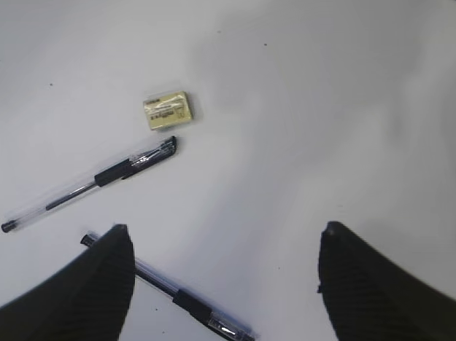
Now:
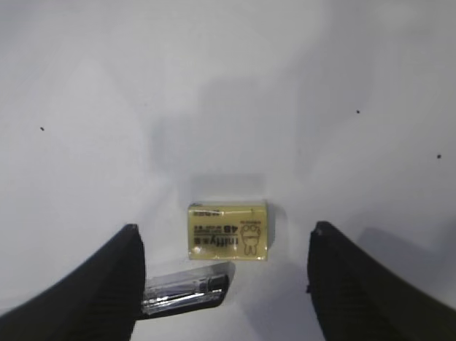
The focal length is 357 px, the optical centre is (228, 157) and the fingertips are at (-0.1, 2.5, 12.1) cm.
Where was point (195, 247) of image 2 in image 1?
[151, 122]
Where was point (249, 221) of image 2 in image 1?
[176, 100]
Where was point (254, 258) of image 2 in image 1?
[184, 118]
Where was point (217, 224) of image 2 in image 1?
[160, 106]
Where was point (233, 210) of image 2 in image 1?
[166, 97]
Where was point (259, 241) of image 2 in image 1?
[184, 109]
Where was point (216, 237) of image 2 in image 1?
[161, 113]
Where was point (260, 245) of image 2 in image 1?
[185, 111]
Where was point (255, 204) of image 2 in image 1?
[178, 91]
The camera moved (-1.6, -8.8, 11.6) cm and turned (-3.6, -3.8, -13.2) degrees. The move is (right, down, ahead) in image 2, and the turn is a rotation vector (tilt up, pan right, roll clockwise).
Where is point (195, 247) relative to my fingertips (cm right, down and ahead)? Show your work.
Same point in image 1: (151, 122)
Lens distortion: small
Without the rotation = (151, 122) rotated by (3.6, 3.8, 13.2) degrees = (187, 86)
Parallax in y = 86 - 247 = -161 px
Pixels from centre = 86 - 157 = -71 px
Depth = (focal length × move down - pixels from centre × move ahead) / parallax = (357 × (-8.8) - (-71) × 11.6) / (-161) = (-3141.6 - (-823.6)) / (-161) = -2318 / (-161) = 14.4 cm
Right of the camera = (x - centre x) × depth / focal length = (195 - 228) × 14.4 / 357 = -1.3 cm
Down from the camera = (y - centre y) × depth / focal length = (247 - 157) × 14.4 / 357 = 3.6 cm
Offset = (right, down, depth) - fingertips = (-1.3, 3.6, 14.4) - (-0.1, 2.5, 12.1) = (-1.2, 1.1, 2.3) cm
Would the fingertips close on that exact spot? no
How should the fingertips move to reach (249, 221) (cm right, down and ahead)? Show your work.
Same point in image 1: (176, 100)
Lens distortion: small
Without the rotation = (176, 100) rotated by (3.6, 3.8, 13.2) degrees = (216, 70)
Parallax in y = 70 - 221 = -151 px
Pixels from centre = 70 - 157 = -87 px
Depth = (focal length × move down - pixels from centre × move ahead) / parallax = (357 × (-8.8) - (-87) × 11.6) / (-151) = (-3141.6 - (-1009.2)) / (-151) = -2132.4 / (-151) = 14.1 cm
Right of the camera = (x - centre x) × depth / focal length = (249 - 228) × 14.1 / 357 = 0.8 cm
Down from the camera = (y - centre y) × depth / focal length = (221 - 157) × 14.1 / 357 = 2.5 cm
Offset = (right, down, depth) - fingertips = (0.8, 2.5, 14.1) - (-0.1, 2.5, 12.1) = (0.9, 0.0, 2.0) cm
Would the fingertips close on that exact spot? no
